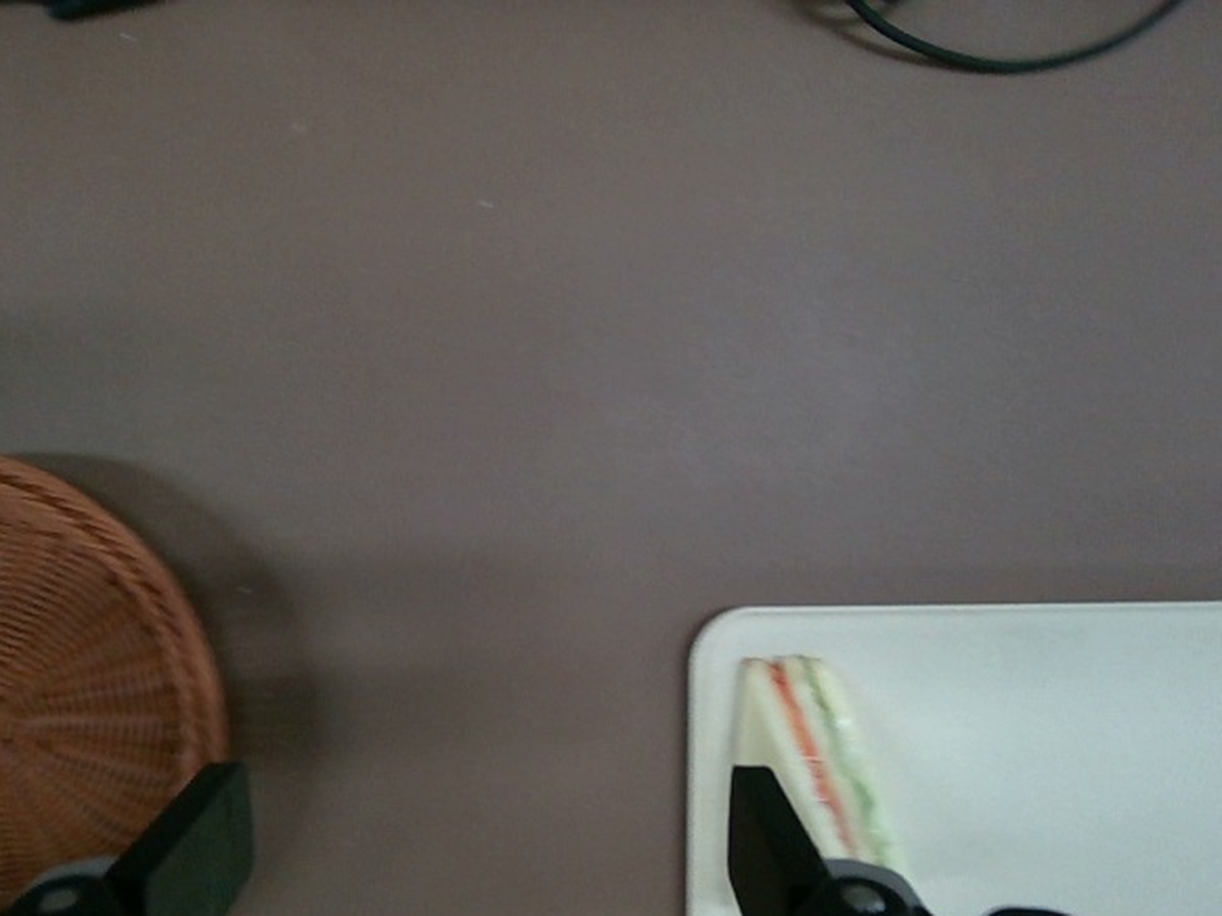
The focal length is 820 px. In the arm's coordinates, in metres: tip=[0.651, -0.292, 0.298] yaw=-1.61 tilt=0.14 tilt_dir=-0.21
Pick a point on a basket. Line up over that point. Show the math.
Basket: at (9, 671)
Going straight down, the gripper lands at: (520, 593)
Offset right in the image ≈ -0.274 m
Offset up in the image ≈ -0.038 m
Image right, in the arm's axes = (cos(yaw), sin(yaw)) = (cos(-1.61), sin(-1.61)) = (-0.039, -0.999)
Image up, in the arm's axes = (-sin(yaw), cos(yaw)) = (0.999, -0.039)
Move = offset right × image right + offset up × image up = -0.274 × (-0.039, -0.999) + (-0.038) × (0.999, -0.039) = (-0.027, 0.275) m
New position = tip + move = (0.651, -0.292) + (-0.027, 0.275) = (0.624, -0.017) m
Distance to move = √((-0.027)² + 0.275²) = 0.276 m
Lined up already (within 0.02 m)? 0.276 ≥ 0.02, so no
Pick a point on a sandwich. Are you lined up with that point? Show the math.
Sandwich: at (818, 755)
Going straight down, the gripper lands at: (520, 593)
Offset right in the image ≈ 0.169 m
Offset up in the image ≈ -0.094 m
Image right, in the arm's axes = (cos(yaw), sin(yaw)) = (cos(-1.61), sin(-1.61)) = (-0.039, -0.999)
Image up, in the arm's axes = (-sin(yaw), cos(yaw)) = (0.999, -0.039)
Move = offset right × image right + offset up × image up = 0.169 × (-0.039, -0.999) + (-0.094) × (0.999, -0.039) = (-0.100, -0.165) m
New position = tip + move = (0.651, -0.292) + (-0.100, -0.165) = (0.551, -0.457) m
Distance to move = √((-0.100)² + (-0.165)²) = 0.193 m
Lined up (within 0.02 m)? 0.193 ≥ 0.02, so no
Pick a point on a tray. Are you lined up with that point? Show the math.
Tray: at (1053, 776)
Going straight down, the gripper lands at: (520, 593)
Offset right in the image ≈ 0.309 m
Offset up in the image ≈ -0.110 m
Image right, in the arm's axes = (cos(yaw), sin(yaw)) = (cos(-1.61), sin(-1.61)) = (-0.039, -0.999)
Image up, in the arm's axes = (-sin(yaw), cos(yaw)) = (0.999, -0.039)
Move = offset right × image right + offset up × image up = 0.309 × (-0.039, -0.999) + (-0.110) × (0.999, -0.039) = (-0.122, -0.304) m
New position = tip + move = (0.651, -0.292) + (-0.122, -0.304) = (0.529, -0.596) m
Distance to move = √((-0.122)² + (-0.304)²) = 0.328 m
Lined up (within 0.02 m)? 0.328 ≥ 0.02, so no
